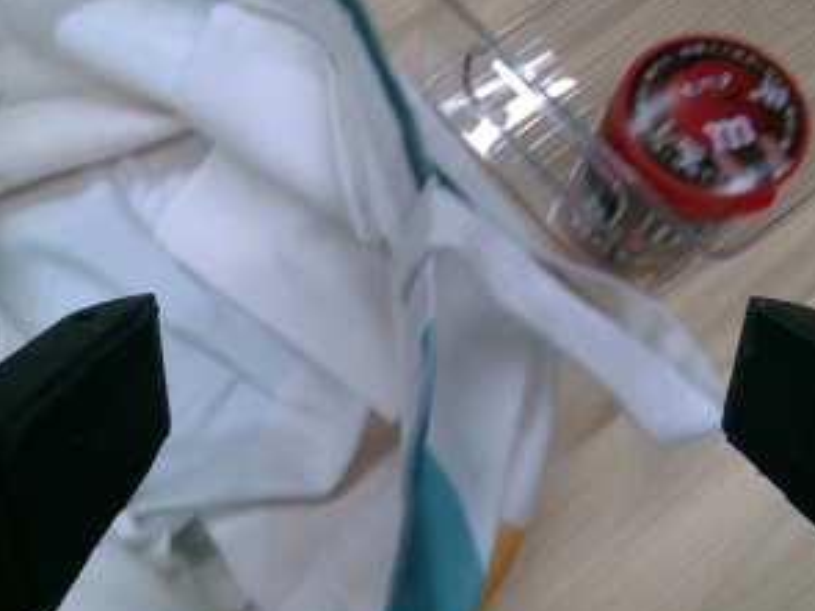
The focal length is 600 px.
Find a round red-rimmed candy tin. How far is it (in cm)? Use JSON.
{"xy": [705, 120], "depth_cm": 19.8}
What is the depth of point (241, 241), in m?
0.271
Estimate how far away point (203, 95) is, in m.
0.247
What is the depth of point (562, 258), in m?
0.269
